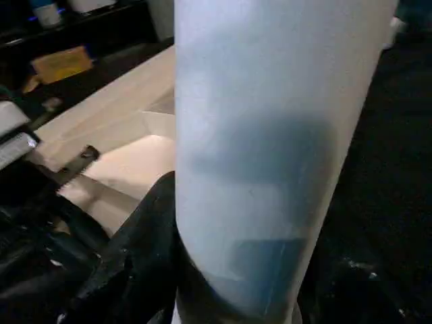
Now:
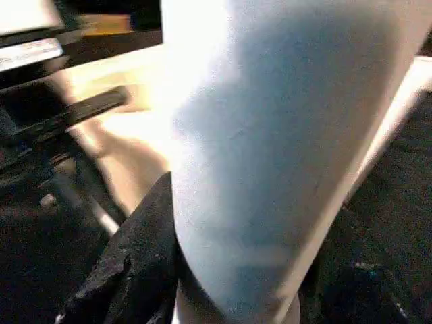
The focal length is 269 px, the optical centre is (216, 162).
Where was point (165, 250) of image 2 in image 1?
on the gripper
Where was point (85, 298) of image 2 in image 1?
on the gripper
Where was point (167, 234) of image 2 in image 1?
on the gripper
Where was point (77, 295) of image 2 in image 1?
on the gripper
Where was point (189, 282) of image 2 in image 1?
on the gripper
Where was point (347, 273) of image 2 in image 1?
on the gripper
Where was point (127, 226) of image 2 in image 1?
on the gripper
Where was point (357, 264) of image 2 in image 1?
on the gripper
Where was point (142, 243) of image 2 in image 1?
on the gripper
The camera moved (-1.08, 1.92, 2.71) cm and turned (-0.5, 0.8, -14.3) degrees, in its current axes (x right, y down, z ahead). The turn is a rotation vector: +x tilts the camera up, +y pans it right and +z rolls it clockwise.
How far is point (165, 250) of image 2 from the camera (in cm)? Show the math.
In image 1: it moves with the camera, so can't triangulate
Depth by eye ≈ 6.7 cm
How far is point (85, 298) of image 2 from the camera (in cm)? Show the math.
In image 1: it moves with the camera, so can't triangulate
Depth by eye ≈ 5.1 cm
